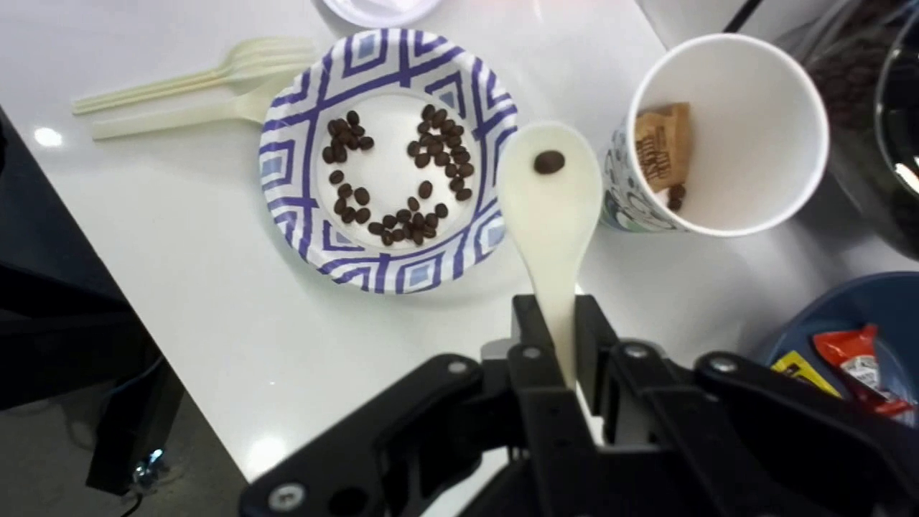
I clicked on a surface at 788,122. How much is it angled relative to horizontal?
81°.

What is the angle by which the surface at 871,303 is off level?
62°.

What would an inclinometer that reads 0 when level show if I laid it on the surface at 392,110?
2°.

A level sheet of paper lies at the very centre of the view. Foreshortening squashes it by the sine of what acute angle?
87°.

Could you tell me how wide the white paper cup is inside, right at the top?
0.08 metres.

